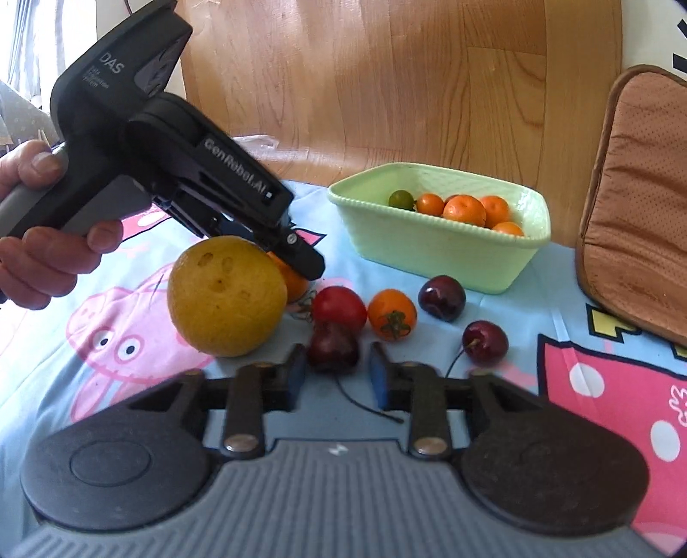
**Question:** what's the real distance the large yellow fruit @ [226, 296] to the dark plum @ [333, 349]
Give it in cm. A rough figure will do.
**Answer:** 6

**Question:** What's the as-the-crow-flies distance from the red tomato @ [338, 307] to the orange tomato @ [392, 314]? Give it in cm. A rough figure will do.
**Answer:** 3

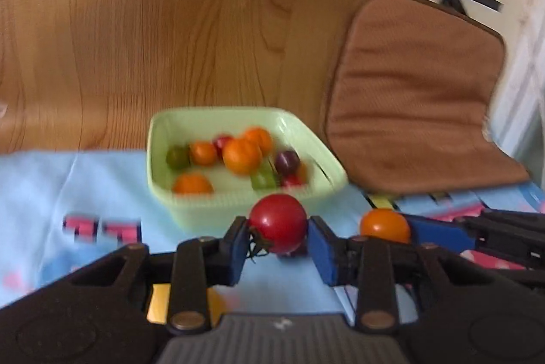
**Question:** what's the real distance the red tomato @ [278, 227] to the pale green basket @ [205, 215]
Give it in cm. A rough figure will do.
**Answer:** 12

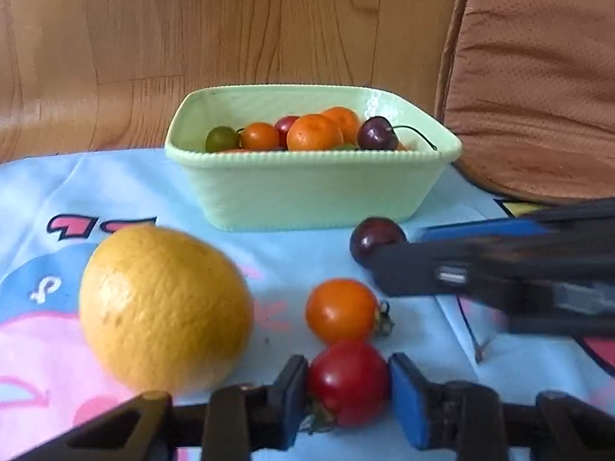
**Question:** what's the real distance the orange tomato @ [341, 309] to the green basket @ [308, 195]
Give it in cm. A rough figure will do.
**Answer:** 8

